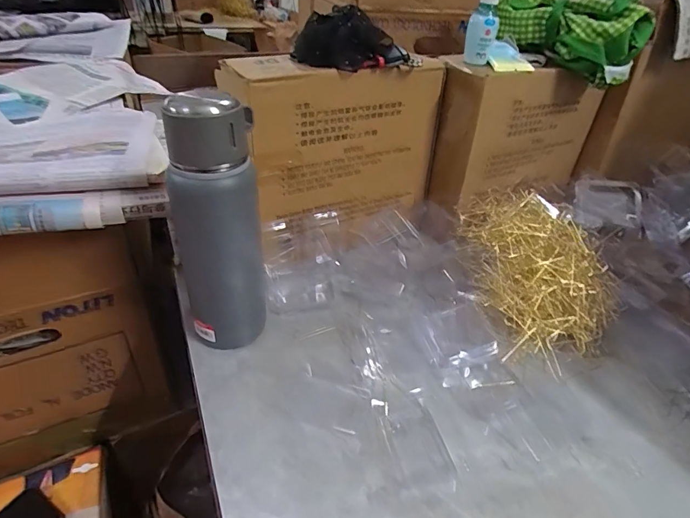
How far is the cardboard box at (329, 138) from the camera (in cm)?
58.0
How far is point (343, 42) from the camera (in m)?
0.464
